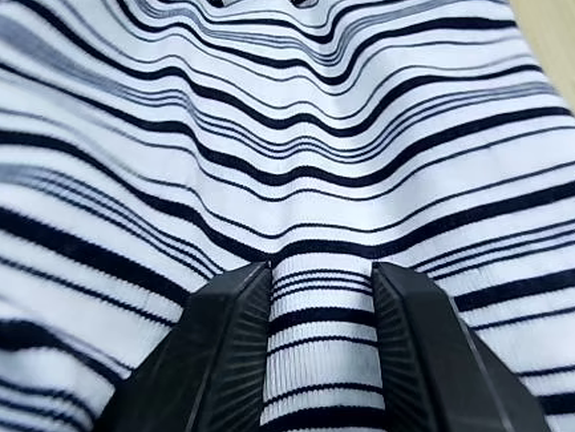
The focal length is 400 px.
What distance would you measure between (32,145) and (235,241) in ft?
0.150

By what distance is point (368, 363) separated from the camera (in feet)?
0.278

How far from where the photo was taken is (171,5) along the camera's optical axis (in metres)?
0.137

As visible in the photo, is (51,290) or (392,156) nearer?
(51,290)

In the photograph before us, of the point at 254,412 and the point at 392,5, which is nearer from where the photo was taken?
the point at 254,412

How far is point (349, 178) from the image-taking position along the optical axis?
115mm

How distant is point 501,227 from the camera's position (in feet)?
0.303

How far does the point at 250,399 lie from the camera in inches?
2.91

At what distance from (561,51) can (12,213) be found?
7.19 inches

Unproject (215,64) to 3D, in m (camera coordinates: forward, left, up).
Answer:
(0.133, 0.022, 0.047)

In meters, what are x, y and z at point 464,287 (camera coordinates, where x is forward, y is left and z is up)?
(0.089, -0.041, -0.017)

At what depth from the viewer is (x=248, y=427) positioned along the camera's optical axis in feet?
0.236

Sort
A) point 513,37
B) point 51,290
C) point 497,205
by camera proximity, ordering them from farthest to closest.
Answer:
point 513,37 → point 497,205 → point 51,290

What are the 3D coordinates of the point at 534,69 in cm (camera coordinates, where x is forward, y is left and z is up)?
(11.5, -7.2, 4.3)

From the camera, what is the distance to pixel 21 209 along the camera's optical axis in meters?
0.077

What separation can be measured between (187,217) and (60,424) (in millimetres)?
51

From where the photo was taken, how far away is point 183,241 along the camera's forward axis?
0.097 meters

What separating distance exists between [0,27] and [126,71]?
0.089ft

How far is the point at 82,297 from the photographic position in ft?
0.253

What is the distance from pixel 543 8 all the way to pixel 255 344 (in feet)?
0.597

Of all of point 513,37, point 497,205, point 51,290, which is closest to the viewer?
point 51,290

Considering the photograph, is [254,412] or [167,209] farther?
[167,209]

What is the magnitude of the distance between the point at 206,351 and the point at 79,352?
0.022 m
